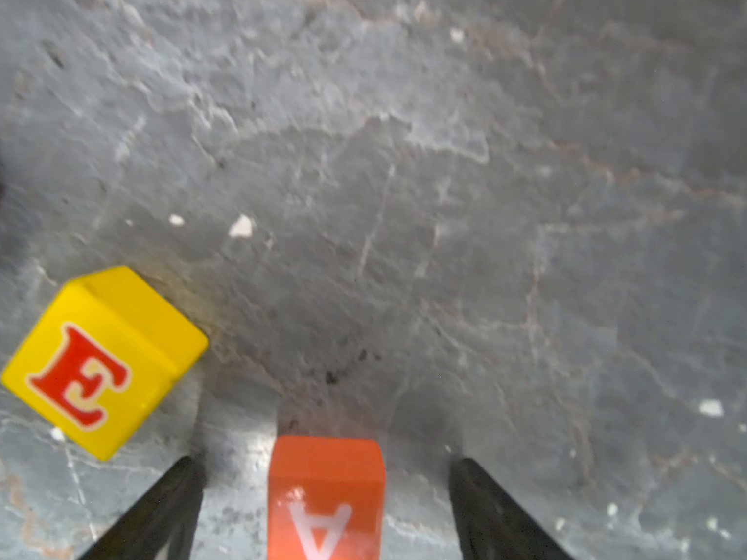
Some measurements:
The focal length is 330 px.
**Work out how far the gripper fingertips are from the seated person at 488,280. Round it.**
I don't see a seated person.

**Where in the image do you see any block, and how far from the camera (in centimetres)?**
326,515, 8 cm

